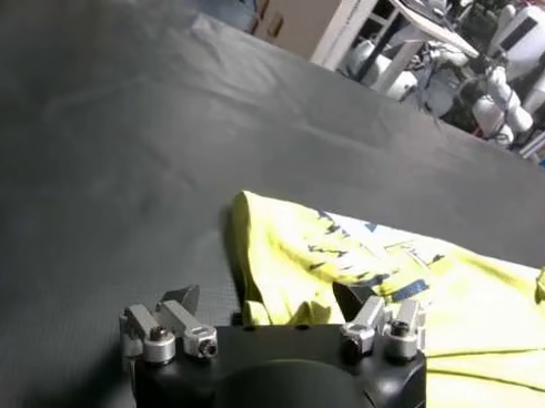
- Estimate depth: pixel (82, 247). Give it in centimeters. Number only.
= 22.3
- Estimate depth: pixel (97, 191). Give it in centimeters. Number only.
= 25.4
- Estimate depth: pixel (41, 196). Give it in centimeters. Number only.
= 23.1
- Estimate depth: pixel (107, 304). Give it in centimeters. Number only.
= 20.9
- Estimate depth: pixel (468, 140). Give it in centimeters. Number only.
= 72.2
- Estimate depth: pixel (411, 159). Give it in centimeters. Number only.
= 54.1
